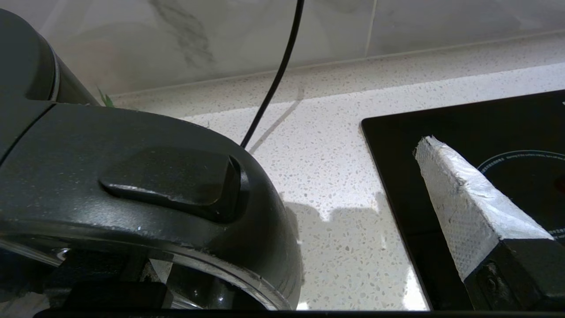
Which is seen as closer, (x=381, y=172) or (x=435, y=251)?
(x=435, y=251)

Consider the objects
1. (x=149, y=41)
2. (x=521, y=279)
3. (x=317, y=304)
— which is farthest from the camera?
(x=149, y=41)

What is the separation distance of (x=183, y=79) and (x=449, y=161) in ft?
1.140

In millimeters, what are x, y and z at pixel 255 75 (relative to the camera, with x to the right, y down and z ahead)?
(-37, -115, 381)

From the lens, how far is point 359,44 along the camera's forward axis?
361 millimetres

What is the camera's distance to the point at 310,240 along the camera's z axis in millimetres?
292

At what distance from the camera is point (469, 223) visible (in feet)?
0.290

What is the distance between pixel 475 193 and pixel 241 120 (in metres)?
0.326

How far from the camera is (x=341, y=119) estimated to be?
37.7cm

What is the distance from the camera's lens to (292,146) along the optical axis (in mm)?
359

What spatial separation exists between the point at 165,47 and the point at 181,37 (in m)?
0.023

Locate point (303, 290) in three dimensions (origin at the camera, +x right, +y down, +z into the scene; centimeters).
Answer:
(1.9, 12.1, 26.8)

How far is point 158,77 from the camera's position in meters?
0.365

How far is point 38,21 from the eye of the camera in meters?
0.293

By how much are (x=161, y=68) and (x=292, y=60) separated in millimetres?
165

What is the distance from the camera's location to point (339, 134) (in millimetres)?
363

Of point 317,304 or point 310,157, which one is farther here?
point 310,157

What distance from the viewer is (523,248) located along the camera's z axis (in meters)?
0.072

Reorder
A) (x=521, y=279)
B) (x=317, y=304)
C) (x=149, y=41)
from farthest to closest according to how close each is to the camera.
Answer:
(x=149, y=41)
(x=317, y=304)
(x=521, y=279)

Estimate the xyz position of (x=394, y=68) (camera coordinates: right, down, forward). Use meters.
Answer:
(0.152, -0.128, 0.389)

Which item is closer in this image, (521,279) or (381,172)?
(521,279)

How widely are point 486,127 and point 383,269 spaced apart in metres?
0.229

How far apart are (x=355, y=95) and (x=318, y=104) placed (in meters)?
0.055
